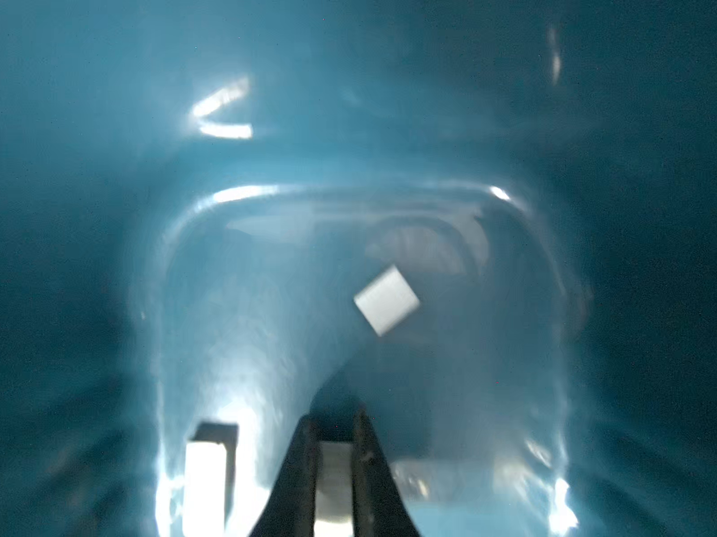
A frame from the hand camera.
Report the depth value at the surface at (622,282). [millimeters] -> 86 mm.
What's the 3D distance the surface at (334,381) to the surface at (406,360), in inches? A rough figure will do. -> 1 in.
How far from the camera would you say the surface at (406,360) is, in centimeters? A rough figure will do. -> 10 cm.
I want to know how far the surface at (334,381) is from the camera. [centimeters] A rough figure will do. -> 9 cm.
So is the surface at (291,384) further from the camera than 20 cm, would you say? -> No.
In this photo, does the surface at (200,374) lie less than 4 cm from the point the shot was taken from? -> No.
